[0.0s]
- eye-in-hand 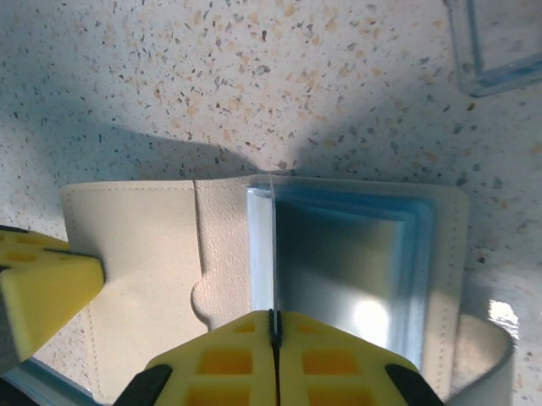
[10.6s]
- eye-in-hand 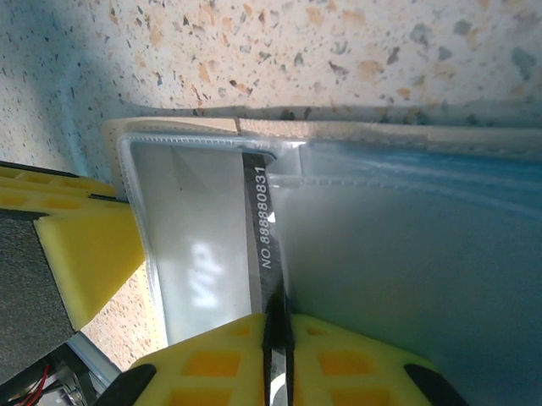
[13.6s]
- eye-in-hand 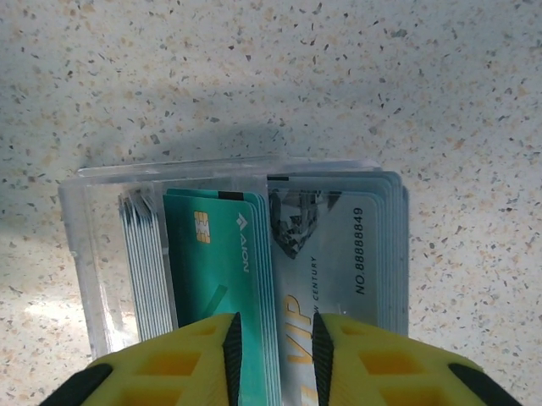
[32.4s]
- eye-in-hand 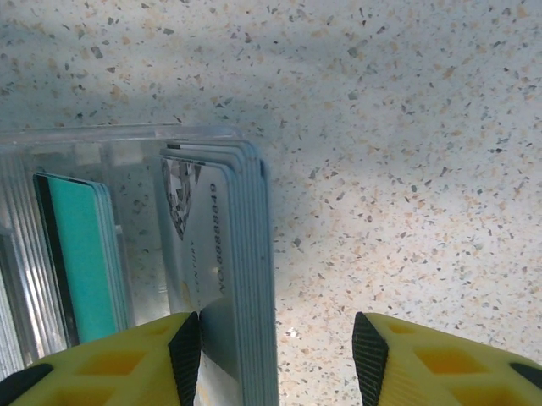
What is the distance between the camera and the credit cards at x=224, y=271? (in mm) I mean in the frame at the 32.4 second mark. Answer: 76 millimeters
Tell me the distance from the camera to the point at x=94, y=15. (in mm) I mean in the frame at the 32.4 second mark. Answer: 123 millimeters
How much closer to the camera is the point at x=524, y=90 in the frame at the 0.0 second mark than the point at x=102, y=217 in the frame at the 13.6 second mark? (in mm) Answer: 60 millimeters
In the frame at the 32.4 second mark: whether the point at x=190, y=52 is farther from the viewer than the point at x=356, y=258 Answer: nope
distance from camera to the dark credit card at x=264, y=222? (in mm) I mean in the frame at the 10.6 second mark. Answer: 82 millimeters
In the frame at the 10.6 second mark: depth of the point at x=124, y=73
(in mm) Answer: 106 millimeters
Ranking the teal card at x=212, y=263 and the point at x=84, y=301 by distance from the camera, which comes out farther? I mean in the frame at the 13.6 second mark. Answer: the point at x=84, y=301
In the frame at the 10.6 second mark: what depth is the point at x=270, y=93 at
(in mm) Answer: 74 millimeters
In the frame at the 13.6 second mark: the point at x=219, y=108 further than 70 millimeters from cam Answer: yep
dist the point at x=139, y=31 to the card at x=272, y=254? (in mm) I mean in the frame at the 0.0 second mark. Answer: 114 millimeters
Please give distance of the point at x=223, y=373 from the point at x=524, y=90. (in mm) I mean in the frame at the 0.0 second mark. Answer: 110 millimeters
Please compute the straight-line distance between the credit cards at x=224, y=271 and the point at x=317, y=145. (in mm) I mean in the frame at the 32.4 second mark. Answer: 84 millimeters
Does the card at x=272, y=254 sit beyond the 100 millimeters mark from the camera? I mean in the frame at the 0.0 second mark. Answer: yep
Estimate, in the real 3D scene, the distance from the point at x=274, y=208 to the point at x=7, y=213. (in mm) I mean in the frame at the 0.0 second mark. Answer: 217 millimeters
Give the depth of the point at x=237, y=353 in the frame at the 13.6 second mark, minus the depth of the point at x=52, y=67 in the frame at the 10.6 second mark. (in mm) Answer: -48 millimeters
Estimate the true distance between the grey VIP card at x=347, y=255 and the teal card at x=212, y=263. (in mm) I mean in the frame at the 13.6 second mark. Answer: 45 millimeters
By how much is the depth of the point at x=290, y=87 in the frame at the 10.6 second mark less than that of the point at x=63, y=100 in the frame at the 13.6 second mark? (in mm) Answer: 74 millimeters
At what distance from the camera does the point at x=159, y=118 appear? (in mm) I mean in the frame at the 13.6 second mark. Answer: 148 millimeters
